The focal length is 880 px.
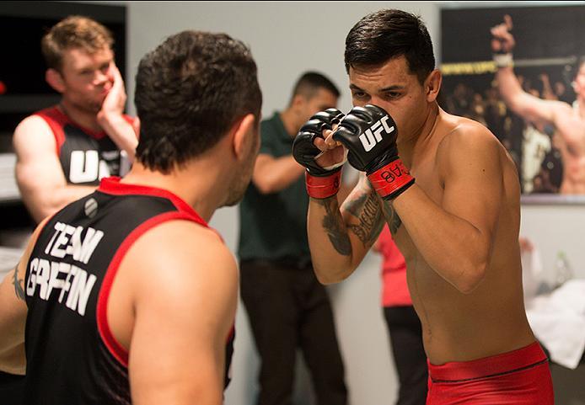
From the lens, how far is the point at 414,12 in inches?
154

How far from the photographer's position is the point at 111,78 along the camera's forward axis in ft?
11.0

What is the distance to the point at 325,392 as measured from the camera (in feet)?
13.0

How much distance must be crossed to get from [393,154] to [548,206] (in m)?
2.13

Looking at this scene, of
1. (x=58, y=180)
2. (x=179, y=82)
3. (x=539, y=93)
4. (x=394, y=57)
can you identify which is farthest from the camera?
(x=539, y=93)

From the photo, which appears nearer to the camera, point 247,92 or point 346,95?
point 247,92

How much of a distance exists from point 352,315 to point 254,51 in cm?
133

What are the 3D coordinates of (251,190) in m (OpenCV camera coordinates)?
(-0.18, -0.05, 3.91)

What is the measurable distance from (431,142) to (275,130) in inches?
76.7

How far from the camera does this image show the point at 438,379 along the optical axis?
6.64ft

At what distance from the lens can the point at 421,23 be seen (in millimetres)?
1999

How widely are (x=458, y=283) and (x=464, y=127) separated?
37 cm

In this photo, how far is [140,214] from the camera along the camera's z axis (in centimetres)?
134

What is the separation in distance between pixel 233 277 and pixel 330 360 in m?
2.74

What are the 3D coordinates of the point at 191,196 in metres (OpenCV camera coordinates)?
(-0.16, -0.01, 1.42)

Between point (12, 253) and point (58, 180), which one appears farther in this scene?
point (12, 253)

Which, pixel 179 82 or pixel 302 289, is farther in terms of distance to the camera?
pixel 302 289

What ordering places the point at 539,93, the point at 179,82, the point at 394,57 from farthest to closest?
the point at 539,93, the point at 394,57, the point at 179,82

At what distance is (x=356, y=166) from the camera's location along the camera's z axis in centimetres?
183

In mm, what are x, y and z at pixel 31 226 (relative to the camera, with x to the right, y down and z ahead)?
(-1239, 116, 4203)

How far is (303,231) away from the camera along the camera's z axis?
390 cm

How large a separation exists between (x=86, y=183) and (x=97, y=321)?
2000mm

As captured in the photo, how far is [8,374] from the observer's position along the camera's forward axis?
1725 millimetres
